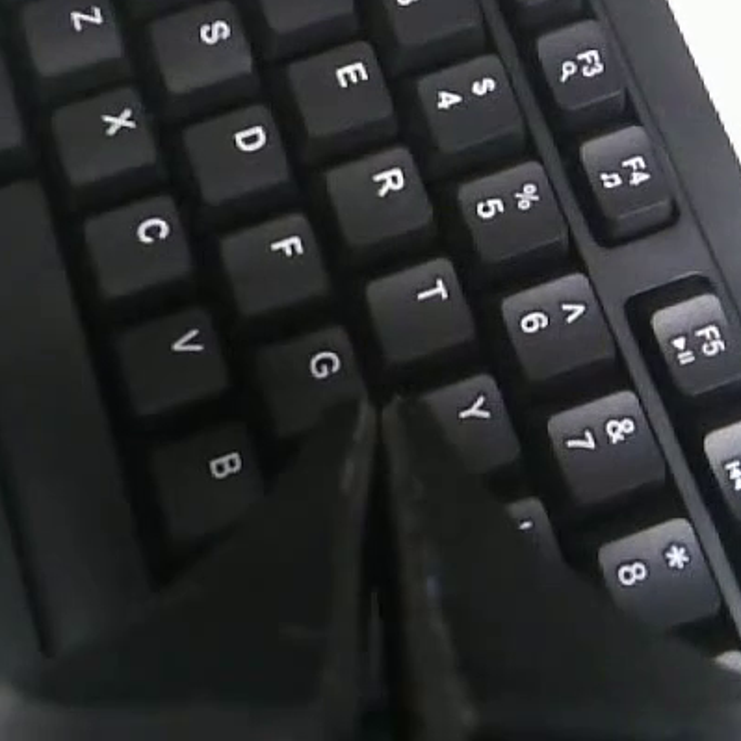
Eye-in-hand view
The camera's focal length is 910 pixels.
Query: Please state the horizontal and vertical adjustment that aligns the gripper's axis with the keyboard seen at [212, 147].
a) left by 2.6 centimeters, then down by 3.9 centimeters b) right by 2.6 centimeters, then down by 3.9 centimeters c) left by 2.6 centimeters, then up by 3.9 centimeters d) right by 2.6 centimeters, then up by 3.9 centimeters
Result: c
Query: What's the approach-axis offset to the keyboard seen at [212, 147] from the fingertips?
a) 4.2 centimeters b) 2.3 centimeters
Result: a
